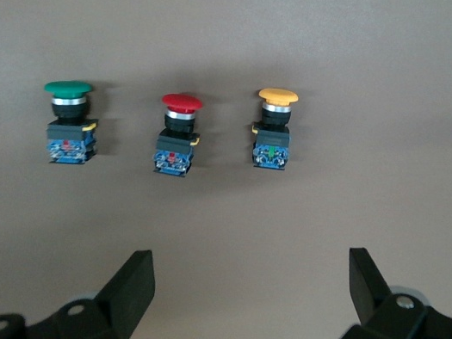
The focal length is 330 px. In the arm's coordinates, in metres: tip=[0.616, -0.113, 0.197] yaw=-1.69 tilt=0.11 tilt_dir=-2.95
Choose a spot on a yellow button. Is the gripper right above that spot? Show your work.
Yellow button: pixel (277, 97)
Going straight down, the gripper lands at: (254, 154)
Offset right in the picture ≈ 0.023 m
Offset up in the picture ≈ 0.058 m
Picture right, in the arm's axes = (cos(yaw), sin(yaw)) = (cos(-1.69), sin(-1.69)) = (-0.119, -0.993)
Picture up, in the arm's axes = (-sin(yaw), cos(yaw)) = (0.993, -0.119)
Move = offset right · picture right + offset up · picture up = 0.023 · (-0.119, -0.993) + 0.058 · (0.993, -0.119) = (0.055, -0.030) m
Target = tip + move = (0.616, -0.113) + (0.055, -0.030) = (0.671, -0.143) m
Length of the move = √(0.055² + (-0.030)²) = 0.063 m
Lined up (within 0.02 m)? 0.063 ≥ 0.02, so no
